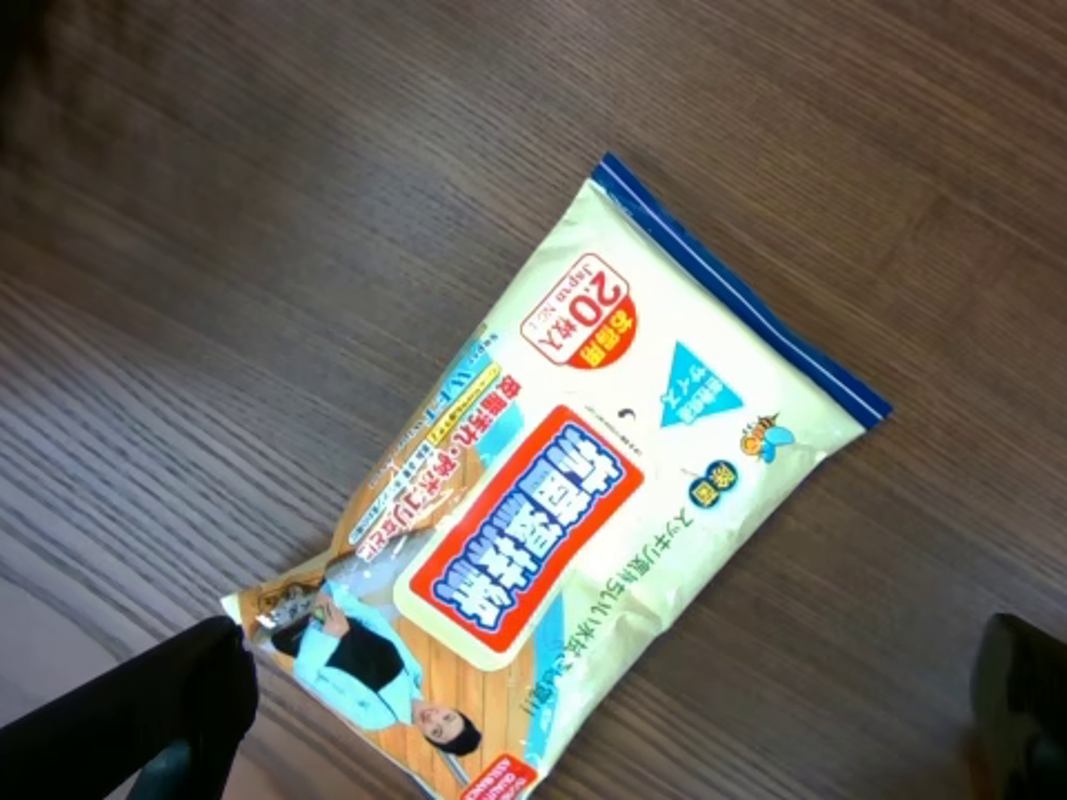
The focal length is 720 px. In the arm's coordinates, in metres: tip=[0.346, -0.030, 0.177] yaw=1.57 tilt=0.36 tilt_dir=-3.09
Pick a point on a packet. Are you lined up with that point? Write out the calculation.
Packet: at (630, 414)
Where the gripper would land: (621, 453)
Offset right in the image ≈ 0.003 m
Offset up in the image ≈ 0.014 m
Image right, in the arm's axes = (cos(yaw), sin(yaw)) = (cos(1.57), sin(1.57)) = (0.001, 1.000)
Image up, in the arm's axes = (-sin(yaw), cos(yaw)) = (-1.000, 0.001)
Move = offset right × image right + offset up × image up = 0.003 × (0.001, 1.000) + 0.014 × (-1.000, 0.001) = (-0.014, 0.003) m
Target = tip + move = (0.346, -0.030) + (-0.014, 0.003) = (0.332, -0.027) m
Distance to move = √((-0.014)² + 0.003²) = 0.014 m
Lined up (within 0.02 m)? 0.014 < 0.02, so yes
